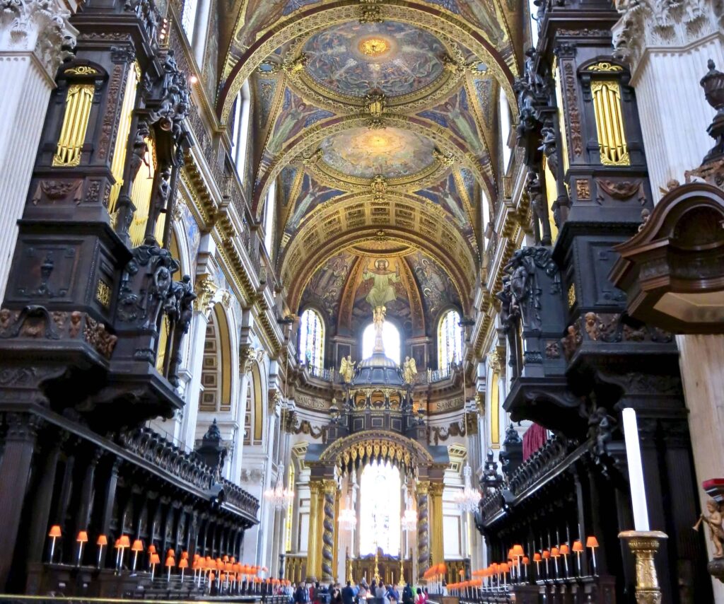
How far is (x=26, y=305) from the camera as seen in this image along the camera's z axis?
8586mm

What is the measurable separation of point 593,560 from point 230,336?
43.7 ft

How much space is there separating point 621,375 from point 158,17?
33.8ft

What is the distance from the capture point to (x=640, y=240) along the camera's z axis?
628cm

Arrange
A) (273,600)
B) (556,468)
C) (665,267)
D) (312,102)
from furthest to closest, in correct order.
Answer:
(312,102)
(273,600)
(556,468)
(665,267)

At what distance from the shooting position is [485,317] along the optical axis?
24266mm

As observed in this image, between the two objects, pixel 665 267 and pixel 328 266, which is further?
pixel 328 266

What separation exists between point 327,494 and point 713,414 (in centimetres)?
2340

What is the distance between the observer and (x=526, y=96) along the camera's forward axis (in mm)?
10992

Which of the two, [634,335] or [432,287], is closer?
[634,335]

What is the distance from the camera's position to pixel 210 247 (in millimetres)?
17875

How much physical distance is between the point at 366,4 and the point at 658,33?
41.7ft

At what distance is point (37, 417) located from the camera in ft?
27.2

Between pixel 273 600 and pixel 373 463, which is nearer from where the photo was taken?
pixel 273 600

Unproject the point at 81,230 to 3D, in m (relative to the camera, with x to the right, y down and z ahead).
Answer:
(-3.49, -0.89, 8.98)

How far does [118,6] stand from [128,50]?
0.95 m

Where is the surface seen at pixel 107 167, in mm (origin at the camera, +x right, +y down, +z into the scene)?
(-3307, -1747, 9344)

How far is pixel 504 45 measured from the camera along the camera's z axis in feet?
62.7

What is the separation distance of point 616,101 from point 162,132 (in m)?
6.69

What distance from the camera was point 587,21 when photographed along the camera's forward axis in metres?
10.2

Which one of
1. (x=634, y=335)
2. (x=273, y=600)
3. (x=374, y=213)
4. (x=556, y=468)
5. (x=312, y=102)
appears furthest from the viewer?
(x=374, y=213)

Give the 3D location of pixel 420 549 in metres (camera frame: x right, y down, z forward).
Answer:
(2.31, 9.83, 28.58)

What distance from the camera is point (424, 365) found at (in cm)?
3438
